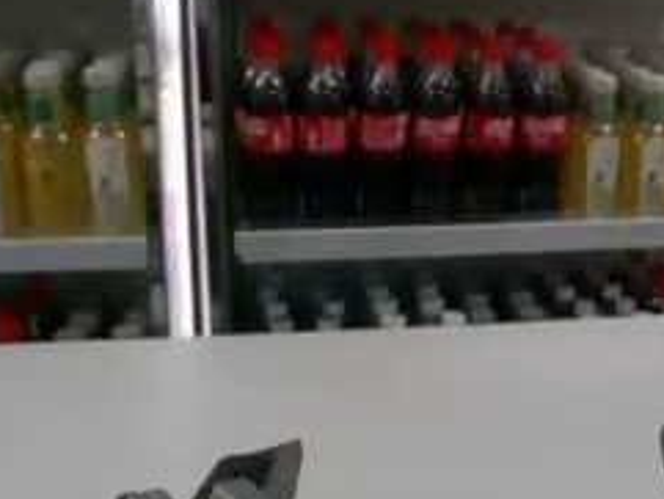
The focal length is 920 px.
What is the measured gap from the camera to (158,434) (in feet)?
1.655

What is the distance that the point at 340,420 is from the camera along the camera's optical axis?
51.2cm

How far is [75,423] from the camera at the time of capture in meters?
0.518

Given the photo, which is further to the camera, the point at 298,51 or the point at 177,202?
the point at 298,51

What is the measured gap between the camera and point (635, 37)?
1.488 meters

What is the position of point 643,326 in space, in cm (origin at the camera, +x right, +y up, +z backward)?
(22.7, -5.6, -64.1)

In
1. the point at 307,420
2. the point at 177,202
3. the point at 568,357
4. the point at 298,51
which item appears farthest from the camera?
the point at 298,51

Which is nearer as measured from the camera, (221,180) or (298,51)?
(221,180)

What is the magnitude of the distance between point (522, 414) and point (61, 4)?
113.9 centimetres

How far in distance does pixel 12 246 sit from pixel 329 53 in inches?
17.10

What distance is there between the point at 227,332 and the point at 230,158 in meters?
0.206

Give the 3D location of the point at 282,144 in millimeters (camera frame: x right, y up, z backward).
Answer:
(-56, 127, -1135)

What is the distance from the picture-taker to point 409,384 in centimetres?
55.7

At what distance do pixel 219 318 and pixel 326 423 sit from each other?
1.909ft

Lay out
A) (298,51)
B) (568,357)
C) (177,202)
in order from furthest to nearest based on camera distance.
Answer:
(298,51)
(177,202)
(568,357)

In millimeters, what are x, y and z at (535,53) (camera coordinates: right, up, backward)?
(264, 251, -1153)

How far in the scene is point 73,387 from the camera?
1.851ft

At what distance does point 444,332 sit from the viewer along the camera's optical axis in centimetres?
63.4

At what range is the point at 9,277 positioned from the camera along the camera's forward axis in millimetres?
1349

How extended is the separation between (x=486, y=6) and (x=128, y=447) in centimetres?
113.3

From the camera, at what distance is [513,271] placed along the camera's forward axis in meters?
1.426

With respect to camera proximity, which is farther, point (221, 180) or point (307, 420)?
point (221, 180)

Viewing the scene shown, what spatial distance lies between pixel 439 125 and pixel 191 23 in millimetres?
330
